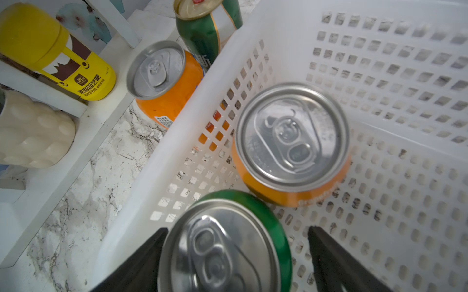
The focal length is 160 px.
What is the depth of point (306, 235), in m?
0.164
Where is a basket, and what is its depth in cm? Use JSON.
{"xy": [384, 53], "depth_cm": 13.0}
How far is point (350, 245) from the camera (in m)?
0.152
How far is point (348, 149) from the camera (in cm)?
7.1
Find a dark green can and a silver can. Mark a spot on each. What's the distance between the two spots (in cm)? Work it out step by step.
Dark green can: at (208, 20), depth ~ 14.3 cm
Silver can: at (291, 147), depth ~ 7.8 cm
Difference across the image ~ 11.4 cm
Depth difference = 14.3 - 7.8 = 6.5 cm
Distance = sqrt(difference across the image**2 + depth difference**2) = sqrt(11.4**2 + 6.5**2) = 13.1 cm
